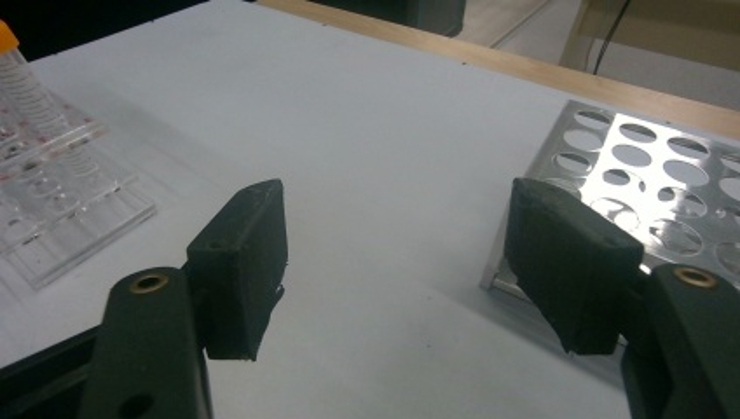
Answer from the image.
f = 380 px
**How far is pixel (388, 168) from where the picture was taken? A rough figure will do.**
29 centimetres

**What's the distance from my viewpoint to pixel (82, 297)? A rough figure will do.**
22 centimetres

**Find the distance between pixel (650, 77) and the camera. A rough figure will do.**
176 centimetres

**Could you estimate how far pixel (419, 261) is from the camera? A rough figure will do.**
23 centimetres

